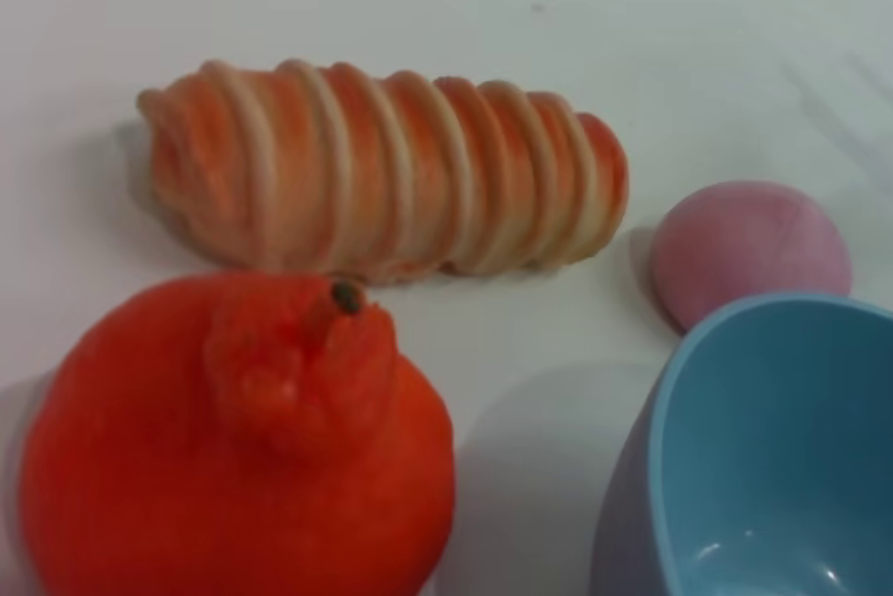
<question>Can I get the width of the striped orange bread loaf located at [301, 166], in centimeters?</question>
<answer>6.2 centimeters</answer>
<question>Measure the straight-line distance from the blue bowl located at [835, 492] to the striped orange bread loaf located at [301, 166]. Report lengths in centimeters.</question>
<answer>16.1 centimeters</answer>
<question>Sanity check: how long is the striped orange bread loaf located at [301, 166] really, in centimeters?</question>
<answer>13.8 centimeters</answer>
